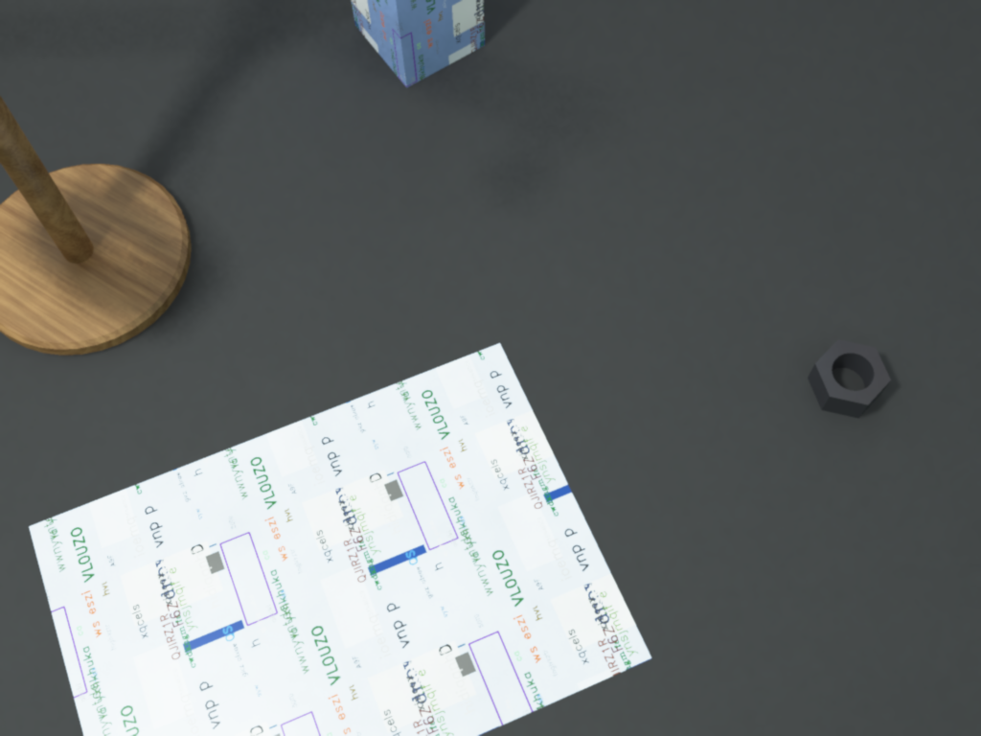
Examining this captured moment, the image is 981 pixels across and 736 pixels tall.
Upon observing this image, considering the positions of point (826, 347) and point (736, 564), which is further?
point (826, 347)

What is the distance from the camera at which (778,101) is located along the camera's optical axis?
794mm

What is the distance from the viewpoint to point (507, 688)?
24.73 inches

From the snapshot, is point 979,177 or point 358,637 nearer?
point 358,637

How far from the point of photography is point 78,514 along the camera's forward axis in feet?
2.214

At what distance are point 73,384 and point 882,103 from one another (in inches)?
22.17

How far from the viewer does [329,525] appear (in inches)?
26.35

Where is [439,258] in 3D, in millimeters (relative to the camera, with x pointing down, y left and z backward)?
(-70, 33, -745)

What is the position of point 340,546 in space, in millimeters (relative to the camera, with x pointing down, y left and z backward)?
(102, 86, -664)

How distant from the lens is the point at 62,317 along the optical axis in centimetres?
71.5

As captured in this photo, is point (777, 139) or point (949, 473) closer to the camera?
point (949, 473)

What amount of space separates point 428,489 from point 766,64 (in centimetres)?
38.5

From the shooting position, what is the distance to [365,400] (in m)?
0.703

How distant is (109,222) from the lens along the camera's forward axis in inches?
29.30

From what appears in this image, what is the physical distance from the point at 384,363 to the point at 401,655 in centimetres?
17.8

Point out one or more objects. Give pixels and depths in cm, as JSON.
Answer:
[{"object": "nut", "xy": [856, 362], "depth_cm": 69.6}]

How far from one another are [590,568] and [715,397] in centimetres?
13.2

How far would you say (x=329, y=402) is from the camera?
2.307ft
